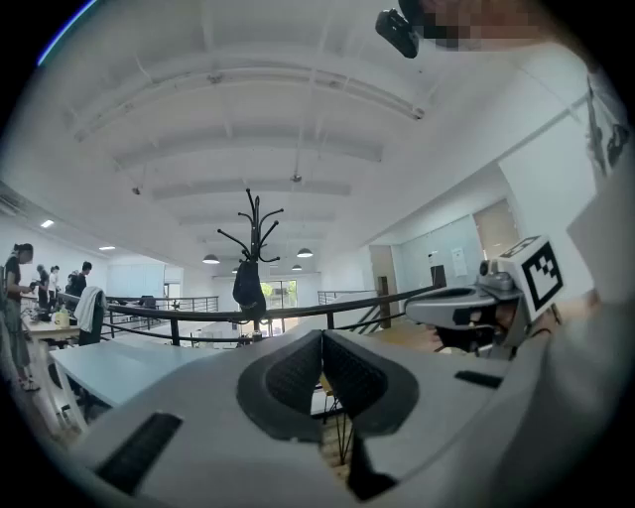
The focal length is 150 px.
Of the dark bag at (247, 287) and the point at (208, 178), the shallower in depth is the dark bag at (247, 287).
The camera sees the point at (368, 157) at a depth of 7.0 feet.
The photo places the point at (242, 154) at a depth of 6.5 feet.
Seen from the camera, the point at (291, 198) lies at a depth of 10.8 feet.
The straight-line distance between the dark bag at (247, 287) and the point at (230, 171) is 8.7 feet.
